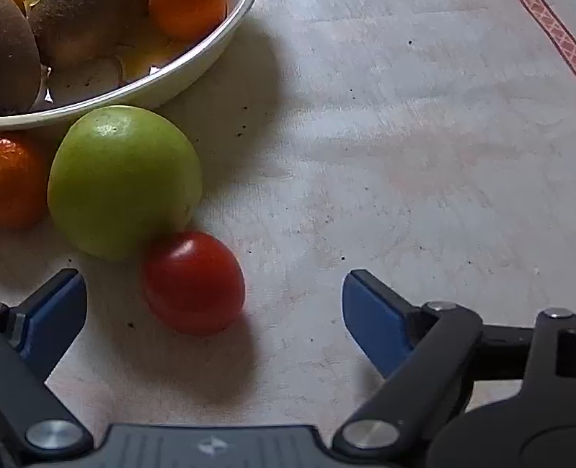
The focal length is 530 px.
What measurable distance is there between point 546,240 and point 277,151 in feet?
0.383

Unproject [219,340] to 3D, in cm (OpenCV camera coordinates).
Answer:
(-2.2, 3.6, 17.6)

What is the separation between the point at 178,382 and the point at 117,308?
0.118 feet

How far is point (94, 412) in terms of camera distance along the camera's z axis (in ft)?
0.528

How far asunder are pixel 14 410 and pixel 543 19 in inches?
12.58

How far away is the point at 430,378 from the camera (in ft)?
0.251

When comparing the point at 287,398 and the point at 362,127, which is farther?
the point at 362,127

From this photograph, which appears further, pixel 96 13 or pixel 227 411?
pixel 96 13

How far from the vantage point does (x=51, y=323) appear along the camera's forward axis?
0.346 feet

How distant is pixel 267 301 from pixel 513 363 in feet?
0.345

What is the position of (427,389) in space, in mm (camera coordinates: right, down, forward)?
(20, 23, 74)

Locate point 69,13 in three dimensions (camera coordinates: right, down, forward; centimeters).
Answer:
(-9.9, -10.0, 21.7)

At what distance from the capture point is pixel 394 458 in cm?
6.1

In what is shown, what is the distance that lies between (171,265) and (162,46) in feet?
0.456

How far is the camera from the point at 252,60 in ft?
0.838

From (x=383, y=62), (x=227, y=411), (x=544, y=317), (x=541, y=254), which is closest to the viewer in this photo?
(x=544, y=317)

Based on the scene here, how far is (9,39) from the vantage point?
197mm

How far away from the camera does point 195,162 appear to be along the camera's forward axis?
18.1 centimetres

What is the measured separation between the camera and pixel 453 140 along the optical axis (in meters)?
0.224

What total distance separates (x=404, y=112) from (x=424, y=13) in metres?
0.084

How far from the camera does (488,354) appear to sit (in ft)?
0.300

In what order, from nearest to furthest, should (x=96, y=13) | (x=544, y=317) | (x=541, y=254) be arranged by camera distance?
(x=544, y=317), (x=541, y=254), (x=96, y=13)

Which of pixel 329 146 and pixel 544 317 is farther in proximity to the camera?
pixel 329 146
